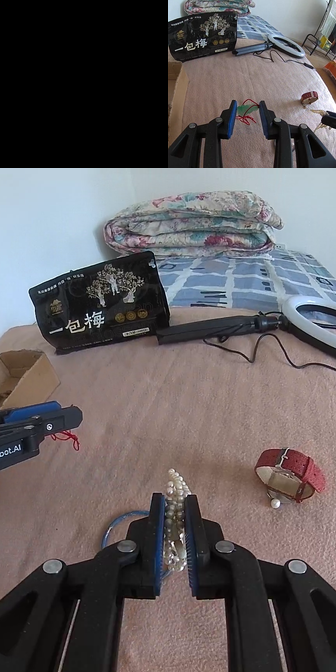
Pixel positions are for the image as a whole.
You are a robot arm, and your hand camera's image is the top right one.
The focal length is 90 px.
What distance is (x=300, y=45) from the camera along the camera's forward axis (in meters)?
1.62

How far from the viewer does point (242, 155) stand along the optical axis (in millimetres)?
131

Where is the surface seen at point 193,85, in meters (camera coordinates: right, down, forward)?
(-0.150, 0.005, 0.194)

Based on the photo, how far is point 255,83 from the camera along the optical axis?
24.8 centimetres

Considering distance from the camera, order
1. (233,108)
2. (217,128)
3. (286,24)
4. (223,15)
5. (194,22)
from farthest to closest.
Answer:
(286,24)
(223,15)
(194,22)
(233,108)
(217,128)

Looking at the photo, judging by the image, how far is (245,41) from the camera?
0.38 m

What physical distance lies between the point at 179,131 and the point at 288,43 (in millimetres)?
666

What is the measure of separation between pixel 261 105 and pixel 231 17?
274mm

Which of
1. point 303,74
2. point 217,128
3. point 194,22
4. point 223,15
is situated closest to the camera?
point 217,128

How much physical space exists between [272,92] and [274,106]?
43 millimetres

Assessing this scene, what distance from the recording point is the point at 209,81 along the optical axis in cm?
21.4

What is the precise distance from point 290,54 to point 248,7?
2.423ft

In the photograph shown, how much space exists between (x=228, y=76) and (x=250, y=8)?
0.91 meters

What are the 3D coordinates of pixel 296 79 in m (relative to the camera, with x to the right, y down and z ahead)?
(0.169, -0.018, 0.310)

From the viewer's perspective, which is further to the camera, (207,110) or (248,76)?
(248,76)

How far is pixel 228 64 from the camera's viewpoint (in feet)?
0.88

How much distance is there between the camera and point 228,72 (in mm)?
250

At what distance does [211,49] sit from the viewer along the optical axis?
26.0 cm

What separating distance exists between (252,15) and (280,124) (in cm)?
147.7

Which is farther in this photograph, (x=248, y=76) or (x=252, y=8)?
(x=252, y=8)

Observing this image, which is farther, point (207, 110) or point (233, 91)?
point (233, 91)

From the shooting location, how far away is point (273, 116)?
88mm

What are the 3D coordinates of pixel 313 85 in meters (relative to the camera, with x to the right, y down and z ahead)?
(0.269, 0.008, 0.318)
